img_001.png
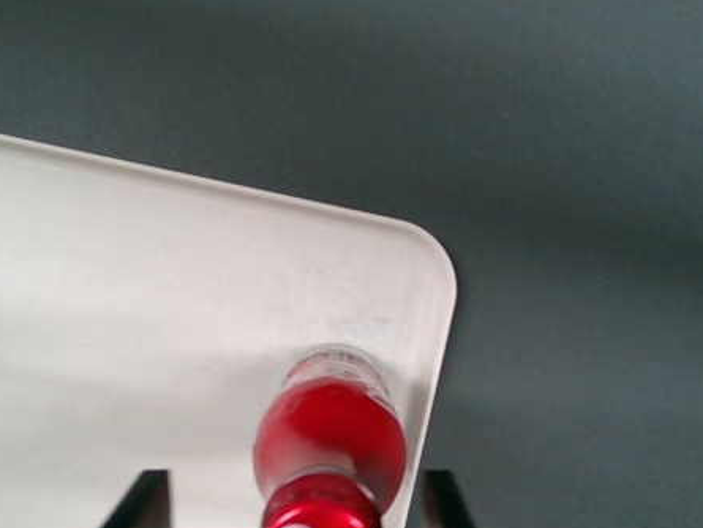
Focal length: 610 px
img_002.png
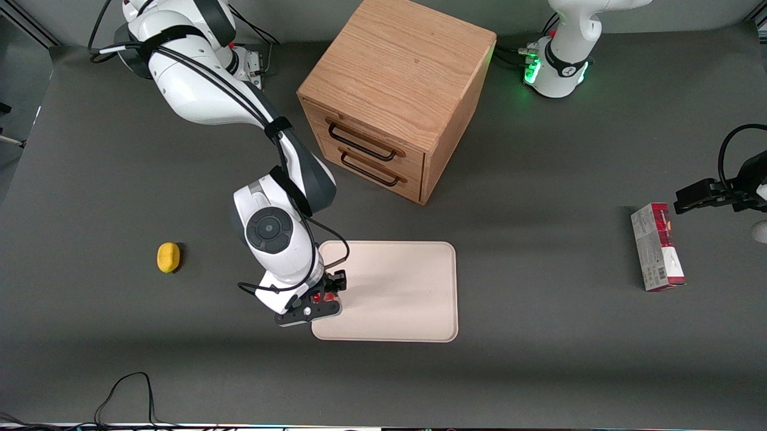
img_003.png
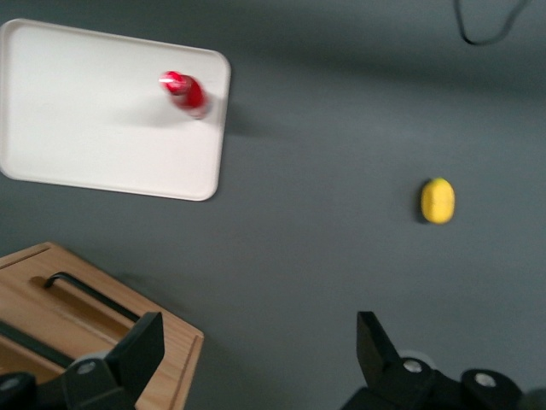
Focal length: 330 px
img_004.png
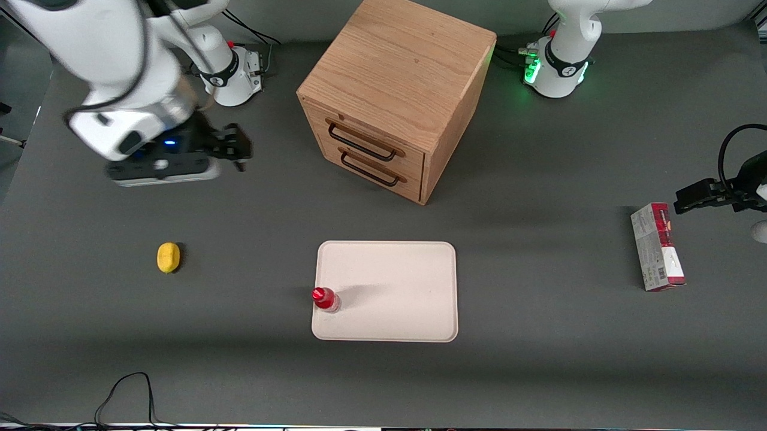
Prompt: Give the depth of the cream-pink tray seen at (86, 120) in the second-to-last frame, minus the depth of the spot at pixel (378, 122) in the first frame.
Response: 26.2 centimeters

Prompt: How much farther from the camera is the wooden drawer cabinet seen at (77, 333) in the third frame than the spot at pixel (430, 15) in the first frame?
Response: 12.8 centimeters

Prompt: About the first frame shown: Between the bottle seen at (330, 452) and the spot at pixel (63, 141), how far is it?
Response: 22.9 centimeters

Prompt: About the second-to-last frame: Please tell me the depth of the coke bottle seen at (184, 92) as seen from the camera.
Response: 43.7 centimeters

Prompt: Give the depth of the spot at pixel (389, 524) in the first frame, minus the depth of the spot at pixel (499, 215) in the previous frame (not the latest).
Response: -35.9 centimeters

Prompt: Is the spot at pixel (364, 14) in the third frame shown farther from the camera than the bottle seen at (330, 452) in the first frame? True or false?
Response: true

